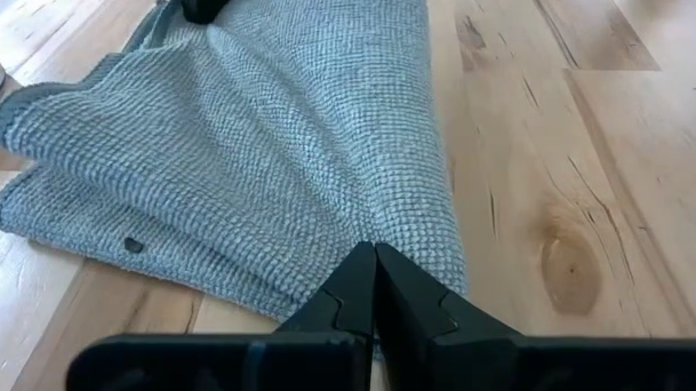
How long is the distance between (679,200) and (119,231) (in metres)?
0.175

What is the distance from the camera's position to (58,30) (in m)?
0.189

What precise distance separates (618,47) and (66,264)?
228 mm

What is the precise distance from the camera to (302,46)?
0.153 meters

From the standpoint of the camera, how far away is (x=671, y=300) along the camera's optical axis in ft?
0.322

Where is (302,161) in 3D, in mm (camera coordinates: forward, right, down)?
(123, -15, -11)

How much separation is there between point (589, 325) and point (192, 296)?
10.7cm

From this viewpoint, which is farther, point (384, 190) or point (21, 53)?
point (21, 53)

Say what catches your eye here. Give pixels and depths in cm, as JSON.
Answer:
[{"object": "weave", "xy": [287, 137], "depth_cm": 12.9}]

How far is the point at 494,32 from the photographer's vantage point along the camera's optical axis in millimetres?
172

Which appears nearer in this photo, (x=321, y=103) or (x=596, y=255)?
(x=596, y=255)

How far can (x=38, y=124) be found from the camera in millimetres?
113

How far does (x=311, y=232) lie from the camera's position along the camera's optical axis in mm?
109

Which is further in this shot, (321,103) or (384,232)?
(321,103)

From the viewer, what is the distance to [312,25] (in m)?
0.158

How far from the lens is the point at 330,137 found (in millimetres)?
126

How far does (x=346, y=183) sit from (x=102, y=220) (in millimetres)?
77

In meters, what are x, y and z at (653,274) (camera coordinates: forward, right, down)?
(0.102, 0.085, 0.022)
